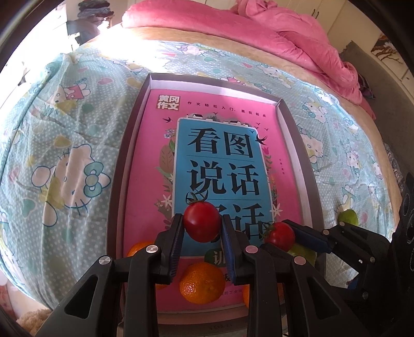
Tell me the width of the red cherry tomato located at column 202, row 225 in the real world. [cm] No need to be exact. 3cm.
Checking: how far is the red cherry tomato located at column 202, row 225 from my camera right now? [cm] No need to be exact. 11cm.
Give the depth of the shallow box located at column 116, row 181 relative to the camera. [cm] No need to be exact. 13cm.
